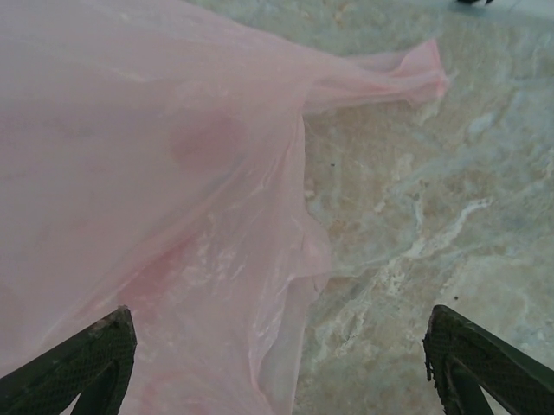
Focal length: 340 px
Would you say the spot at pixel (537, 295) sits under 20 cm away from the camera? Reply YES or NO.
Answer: NO
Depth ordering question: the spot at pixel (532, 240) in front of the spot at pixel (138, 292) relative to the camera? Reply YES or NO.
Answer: NO
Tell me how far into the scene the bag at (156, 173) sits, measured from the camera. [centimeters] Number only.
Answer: 23.0
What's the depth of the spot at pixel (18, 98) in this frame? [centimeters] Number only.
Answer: 23.1
